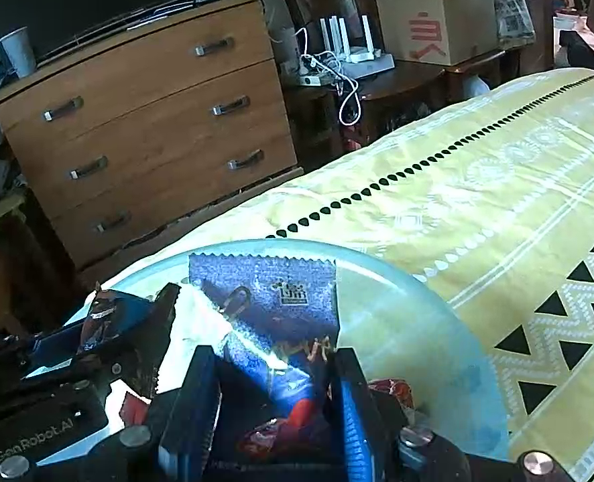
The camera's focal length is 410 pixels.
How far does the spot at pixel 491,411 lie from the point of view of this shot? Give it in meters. 0.216
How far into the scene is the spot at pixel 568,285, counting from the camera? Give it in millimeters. 409
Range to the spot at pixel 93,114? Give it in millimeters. 910
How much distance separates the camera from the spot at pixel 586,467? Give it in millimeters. 254
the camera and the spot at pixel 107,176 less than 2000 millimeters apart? Yes.
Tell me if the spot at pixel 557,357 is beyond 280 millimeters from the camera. Yes.
